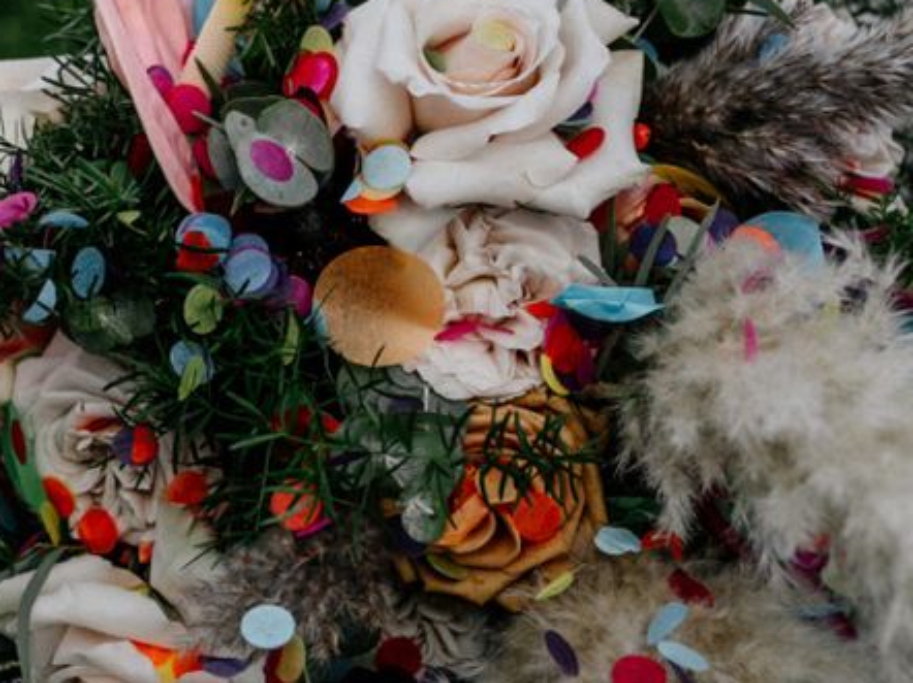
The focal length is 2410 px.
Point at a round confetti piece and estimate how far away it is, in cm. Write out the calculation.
Position in the image: (381, 306)
Edge pixels: (315, 285), (443, 324)
Size in pixels = sqrt((443 - 315)^2 + (324 - 285)^2) = 134 px
Actual size: about 3.8 cm
Distance from the camera = focal length * actual size / size in pixels = 2410 * 3.8 / 134 = 68.3 cm
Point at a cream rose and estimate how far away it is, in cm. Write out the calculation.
Position in the image: (492, 83)
Edge pixels: (352, 17), (637, 153)
Size in pixels = sqrt((637 - 352)^2 + (153 - 17)^2) = 316 px
Actual size: about 8.9 cm
Distance from the camera = focal length * actual size / size in pixels = 2410 * 8.9 / 316 = 67.9 cm
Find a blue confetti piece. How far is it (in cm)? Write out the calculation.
Position in the image: (606, 302)
Edge pixels: (550, 300), (657, 306)
Size in pixels = sqrt((657 - 550)^2 + (306 - 300)^2) = 107 px
Actual size: about 3.0 cm
Distance from the camera = focal length * actual size / size in pixels = 2410 * 3.0 / 107 = 67.6 cm
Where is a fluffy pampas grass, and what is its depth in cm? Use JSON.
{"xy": [804, 98], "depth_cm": 69.0}
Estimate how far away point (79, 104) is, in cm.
73.1
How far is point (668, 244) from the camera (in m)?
0.698
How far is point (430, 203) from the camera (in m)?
0.676
